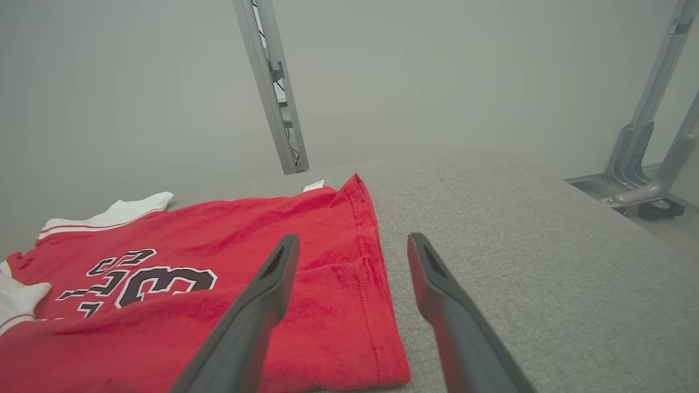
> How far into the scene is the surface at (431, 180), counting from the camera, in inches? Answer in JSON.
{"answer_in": 13.6}
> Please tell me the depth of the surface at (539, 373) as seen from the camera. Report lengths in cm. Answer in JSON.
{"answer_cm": 14.4}
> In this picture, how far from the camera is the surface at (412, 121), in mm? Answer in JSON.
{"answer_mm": 700}
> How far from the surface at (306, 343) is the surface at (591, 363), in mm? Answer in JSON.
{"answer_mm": 162}
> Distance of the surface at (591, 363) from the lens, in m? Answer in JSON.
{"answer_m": 0.144}
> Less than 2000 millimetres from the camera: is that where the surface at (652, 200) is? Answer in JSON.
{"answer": true}
